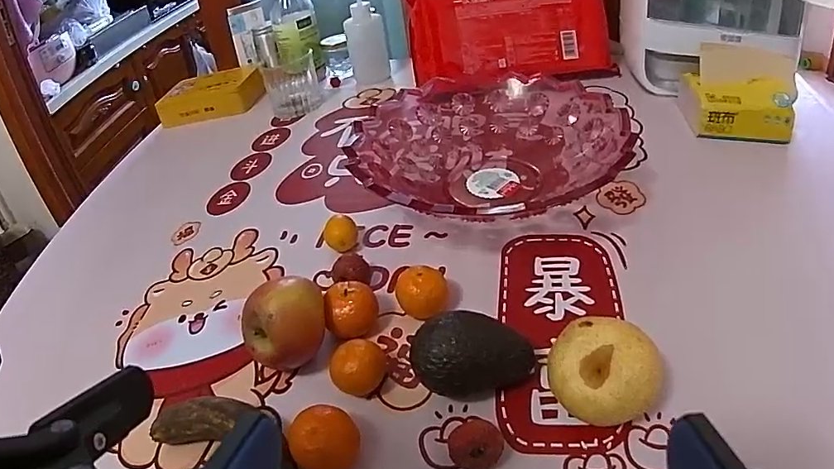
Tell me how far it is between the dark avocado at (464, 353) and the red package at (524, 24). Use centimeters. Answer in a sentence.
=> Taking depth into account, the dark avocado at (464, 353) and the red package at (524, 24) are 50 centimeters apart.
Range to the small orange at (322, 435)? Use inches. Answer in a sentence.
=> The z-distance from the camera to the small orange at (322, 435) is 11 inches.
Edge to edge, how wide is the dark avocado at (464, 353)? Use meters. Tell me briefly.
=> Width-wise, the dark avocado at (464, 353) comes in at 0.07 meters.
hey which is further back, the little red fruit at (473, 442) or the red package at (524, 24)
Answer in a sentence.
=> Between the red package at (524, 24) and the little red fruit at (473, 442), the one that lies farther from the camera is the red package.
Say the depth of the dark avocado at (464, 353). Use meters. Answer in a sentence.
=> The dark avocado at (464, 353) appears at a camera distance of 0.31 meters.
